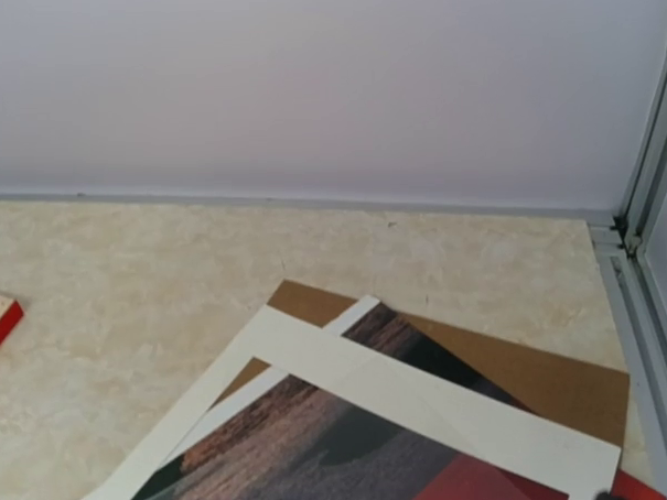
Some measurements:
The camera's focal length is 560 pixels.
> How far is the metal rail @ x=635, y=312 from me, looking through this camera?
46.3 centimetres
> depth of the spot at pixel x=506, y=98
51.5 centimetres
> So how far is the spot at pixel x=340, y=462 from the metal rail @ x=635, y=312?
29.4 centimetres
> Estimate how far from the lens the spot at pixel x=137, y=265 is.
53.8 centimetres
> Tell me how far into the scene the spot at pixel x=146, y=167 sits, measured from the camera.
62.7 centimetres
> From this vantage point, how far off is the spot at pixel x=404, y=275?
50.9 centimetres
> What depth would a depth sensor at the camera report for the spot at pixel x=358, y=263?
52.4 centimetres
